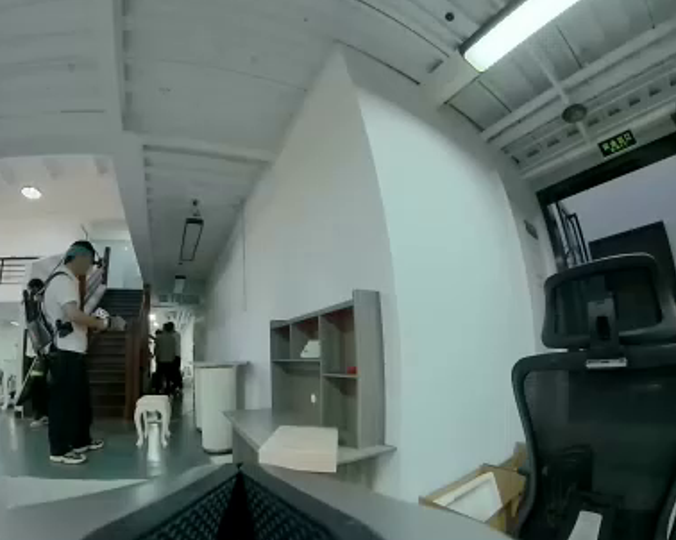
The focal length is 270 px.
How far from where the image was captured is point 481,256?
1594mm

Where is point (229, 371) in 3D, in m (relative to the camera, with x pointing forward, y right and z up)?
(1.986, -0.859, -0.820)

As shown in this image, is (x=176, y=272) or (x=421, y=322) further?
(x=176, y=272)

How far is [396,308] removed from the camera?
1.064 m

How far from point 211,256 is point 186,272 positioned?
67.2cm

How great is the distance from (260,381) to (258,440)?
123.7 centimetres

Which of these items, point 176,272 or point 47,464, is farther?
point 176,272

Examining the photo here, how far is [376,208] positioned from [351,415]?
91.8cm

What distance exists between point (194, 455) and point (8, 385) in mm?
3016

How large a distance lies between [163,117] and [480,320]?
96.62 inches

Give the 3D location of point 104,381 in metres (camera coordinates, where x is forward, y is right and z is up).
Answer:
(2.403, -2.939, -1.359)

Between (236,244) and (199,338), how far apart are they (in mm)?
1862

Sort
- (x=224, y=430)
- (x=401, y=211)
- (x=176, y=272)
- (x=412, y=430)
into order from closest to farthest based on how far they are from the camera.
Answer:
(x=412, y=430) → (x=401, y=211) → (x=224, y=430) → (x=176, y=272)

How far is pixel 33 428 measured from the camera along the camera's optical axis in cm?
131.2

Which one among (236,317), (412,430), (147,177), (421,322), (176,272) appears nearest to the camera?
(412,430)

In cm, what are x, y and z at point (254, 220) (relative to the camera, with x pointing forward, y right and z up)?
(257.9, -77.5, 49.6)

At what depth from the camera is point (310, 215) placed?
5.534 feet

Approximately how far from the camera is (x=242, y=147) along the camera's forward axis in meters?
2.066

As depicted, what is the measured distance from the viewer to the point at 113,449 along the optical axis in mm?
1389

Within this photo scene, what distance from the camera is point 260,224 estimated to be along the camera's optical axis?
2.462m

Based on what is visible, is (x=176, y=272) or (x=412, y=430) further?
(x=176, y=272)

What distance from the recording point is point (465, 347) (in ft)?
4.165

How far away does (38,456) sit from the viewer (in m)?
0.877
